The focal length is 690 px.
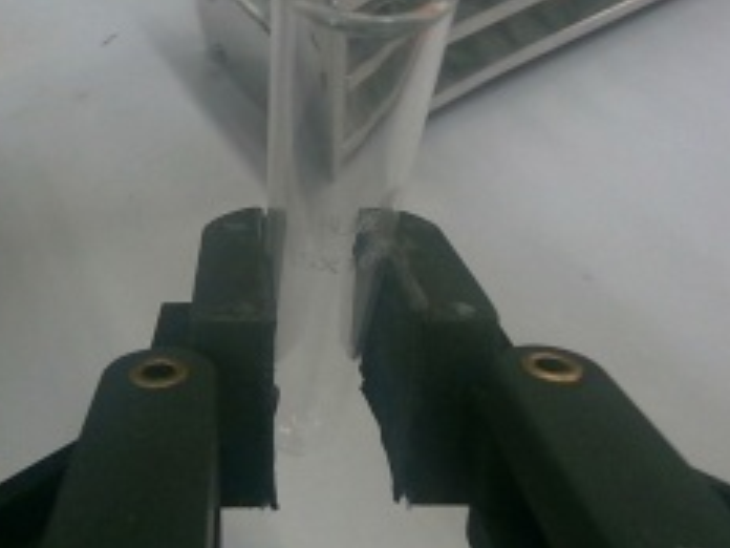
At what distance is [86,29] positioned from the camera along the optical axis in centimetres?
31.1

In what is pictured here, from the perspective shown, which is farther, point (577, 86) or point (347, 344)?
point (577, 86)

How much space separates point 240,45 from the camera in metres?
0.261

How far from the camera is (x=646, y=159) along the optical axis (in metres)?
0.259

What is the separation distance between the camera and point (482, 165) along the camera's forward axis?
0.844 feet

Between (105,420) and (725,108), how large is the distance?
10.81 inches

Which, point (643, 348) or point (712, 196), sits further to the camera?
point (712, 196)

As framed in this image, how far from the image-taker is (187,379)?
0.226 feet

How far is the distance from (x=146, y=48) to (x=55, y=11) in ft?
0.210

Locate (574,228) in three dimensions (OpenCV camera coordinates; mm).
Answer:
(68, -15, 239)

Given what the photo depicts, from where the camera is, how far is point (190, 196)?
24.7 cm

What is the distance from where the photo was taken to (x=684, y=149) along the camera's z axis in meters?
0.262

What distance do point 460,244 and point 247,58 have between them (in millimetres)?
111

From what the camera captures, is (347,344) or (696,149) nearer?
(347,344)

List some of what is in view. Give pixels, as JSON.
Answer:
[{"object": "tube", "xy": [341, 165]}]

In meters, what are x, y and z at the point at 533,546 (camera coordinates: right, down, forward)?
(0.016, 0.026, 0.068)

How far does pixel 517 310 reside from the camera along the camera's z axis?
219mm

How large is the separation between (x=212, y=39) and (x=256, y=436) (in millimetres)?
245
